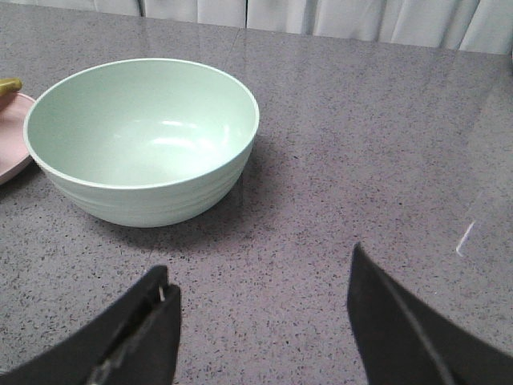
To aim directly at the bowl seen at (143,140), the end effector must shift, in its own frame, down.
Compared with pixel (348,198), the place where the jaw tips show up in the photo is lower.
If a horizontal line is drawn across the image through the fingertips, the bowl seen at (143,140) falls above it.
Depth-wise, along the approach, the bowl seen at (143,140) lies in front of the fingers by 0.330 metres.
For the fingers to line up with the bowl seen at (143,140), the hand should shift 0.129 metres left.
